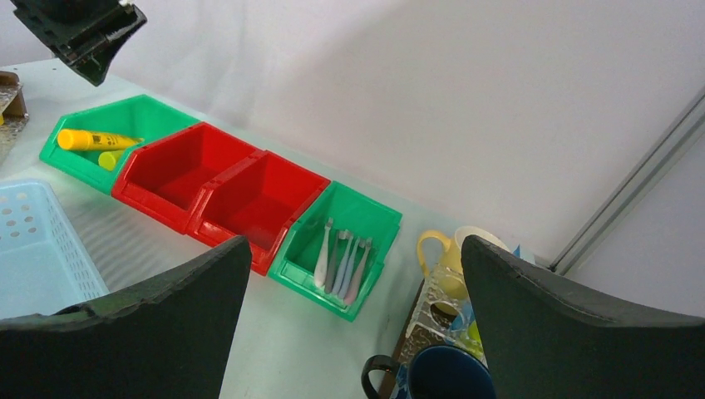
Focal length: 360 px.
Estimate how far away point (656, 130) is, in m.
0.565
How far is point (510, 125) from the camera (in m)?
0.627
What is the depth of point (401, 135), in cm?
69.4
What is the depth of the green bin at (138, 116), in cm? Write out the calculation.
Real size ≈ 18.4 cm
Edge pixels: (64, 172), (155, 98)
Size in the image = sqrt((155 - 64)^2 + (172 - 98)^2) = 117 px
Distance = focal length * real size / size in the image = 360 * 18.4 / 117 = 56.6 cm
